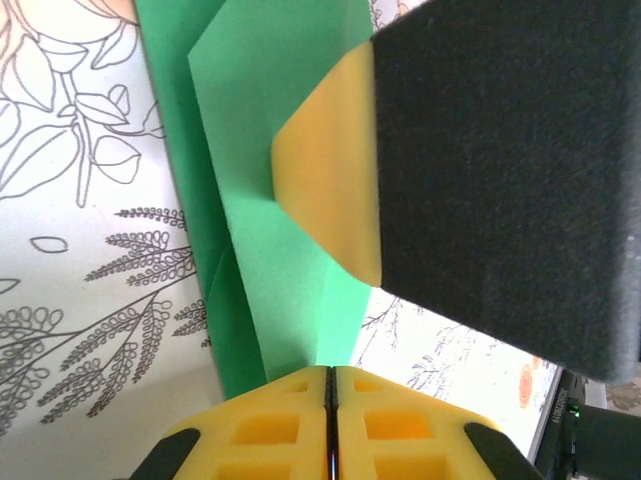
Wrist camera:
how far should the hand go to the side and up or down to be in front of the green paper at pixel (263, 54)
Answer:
1.5 cm left, then 7.1 cm up.
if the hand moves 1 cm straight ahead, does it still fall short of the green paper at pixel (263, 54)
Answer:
Yes.
